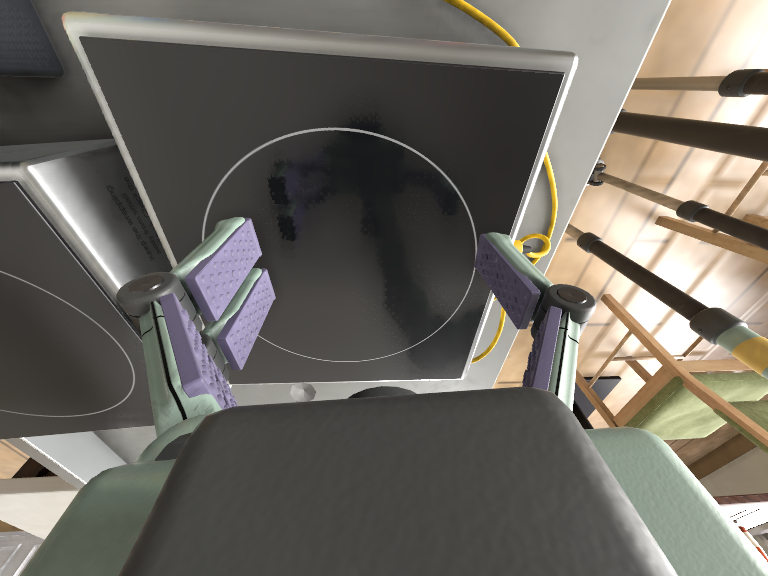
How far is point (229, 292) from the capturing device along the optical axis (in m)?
0.102

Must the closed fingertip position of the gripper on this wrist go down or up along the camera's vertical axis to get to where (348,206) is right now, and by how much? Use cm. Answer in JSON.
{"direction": "up", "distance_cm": 3.4}

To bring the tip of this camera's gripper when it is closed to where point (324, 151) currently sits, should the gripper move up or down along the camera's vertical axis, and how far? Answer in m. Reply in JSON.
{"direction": "up", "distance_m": 0.056}

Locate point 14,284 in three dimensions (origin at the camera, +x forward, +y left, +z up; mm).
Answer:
(171, 225, 2)

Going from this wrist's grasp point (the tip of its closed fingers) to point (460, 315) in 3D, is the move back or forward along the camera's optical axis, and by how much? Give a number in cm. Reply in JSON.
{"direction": "forward", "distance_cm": 7.9}

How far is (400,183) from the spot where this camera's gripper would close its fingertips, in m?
0.050

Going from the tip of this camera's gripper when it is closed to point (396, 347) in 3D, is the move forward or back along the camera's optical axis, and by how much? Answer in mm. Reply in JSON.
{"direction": "forward", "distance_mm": 94}

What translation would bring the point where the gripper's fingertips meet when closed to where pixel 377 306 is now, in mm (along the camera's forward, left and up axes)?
(68, -1, -25)

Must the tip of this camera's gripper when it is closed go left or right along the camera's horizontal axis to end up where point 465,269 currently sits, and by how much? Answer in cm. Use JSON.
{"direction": "right", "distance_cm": 6.0}

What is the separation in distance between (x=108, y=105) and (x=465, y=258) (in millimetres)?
193

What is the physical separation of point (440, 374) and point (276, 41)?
0.244 metres

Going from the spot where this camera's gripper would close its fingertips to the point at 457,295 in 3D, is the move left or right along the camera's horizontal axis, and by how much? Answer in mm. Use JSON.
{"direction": "right", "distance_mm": 58}

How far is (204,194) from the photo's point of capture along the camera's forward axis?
148 millimetres

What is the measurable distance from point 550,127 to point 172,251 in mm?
219

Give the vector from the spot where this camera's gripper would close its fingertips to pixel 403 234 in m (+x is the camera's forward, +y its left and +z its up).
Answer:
(0.037, -0.017, 0.020)

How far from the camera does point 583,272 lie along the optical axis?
4.289ft

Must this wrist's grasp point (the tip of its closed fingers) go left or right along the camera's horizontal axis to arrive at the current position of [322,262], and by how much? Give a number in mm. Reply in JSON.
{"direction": "left", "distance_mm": 33}

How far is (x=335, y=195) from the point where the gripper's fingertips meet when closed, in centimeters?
4.8

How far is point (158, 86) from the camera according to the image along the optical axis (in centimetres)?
12.0

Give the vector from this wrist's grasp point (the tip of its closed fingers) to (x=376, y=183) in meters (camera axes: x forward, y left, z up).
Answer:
(0.018, -0.001, 0.044)
